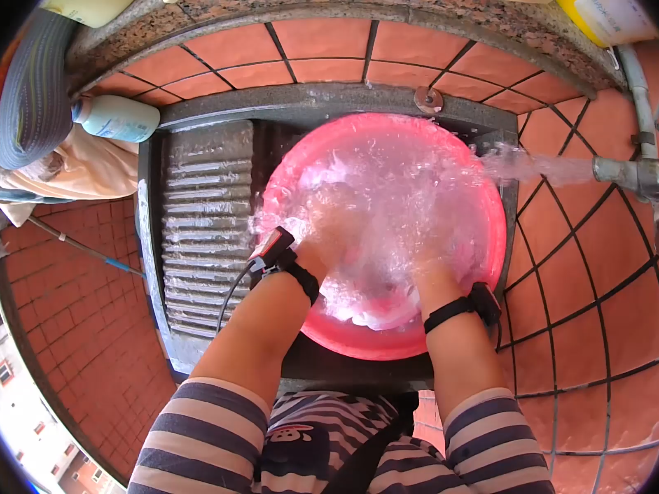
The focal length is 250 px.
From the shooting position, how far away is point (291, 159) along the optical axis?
38.7 cm

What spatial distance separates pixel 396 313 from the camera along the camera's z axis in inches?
16.15

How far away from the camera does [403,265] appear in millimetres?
394

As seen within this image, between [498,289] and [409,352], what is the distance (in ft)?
0.696

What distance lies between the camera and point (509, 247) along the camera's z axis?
0.374 meters

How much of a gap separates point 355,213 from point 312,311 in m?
0.219

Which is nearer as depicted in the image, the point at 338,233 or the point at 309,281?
the point at 309,281

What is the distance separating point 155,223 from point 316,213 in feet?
1.048

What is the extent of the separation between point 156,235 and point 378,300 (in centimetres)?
44.2

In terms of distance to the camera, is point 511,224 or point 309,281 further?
point 511,224

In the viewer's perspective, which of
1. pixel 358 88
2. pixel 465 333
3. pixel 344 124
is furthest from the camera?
pixel 344 124

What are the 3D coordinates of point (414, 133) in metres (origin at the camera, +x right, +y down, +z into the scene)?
(0.131, -0.177, 0.348)

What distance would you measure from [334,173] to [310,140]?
68 mm

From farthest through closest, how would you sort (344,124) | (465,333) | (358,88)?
(344,124)
(358,88)
(465,333)

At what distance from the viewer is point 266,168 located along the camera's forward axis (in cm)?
43.9

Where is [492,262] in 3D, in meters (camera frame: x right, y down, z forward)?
(0.289, 0.028, 0.382)

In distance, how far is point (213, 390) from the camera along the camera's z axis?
17.5 centimetres

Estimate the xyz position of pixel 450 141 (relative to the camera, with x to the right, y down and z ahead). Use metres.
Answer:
(0.191, -0.168, 0.345)

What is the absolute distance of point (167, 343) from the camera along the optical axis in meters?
0.447

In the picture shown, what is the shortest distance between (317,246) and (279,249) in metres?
0.064

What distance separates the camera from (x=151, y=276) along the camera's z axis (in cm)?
41.2

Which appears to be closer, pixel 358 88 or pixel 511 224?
pixel 358 88

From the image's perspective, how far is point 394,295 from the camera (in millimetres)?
433
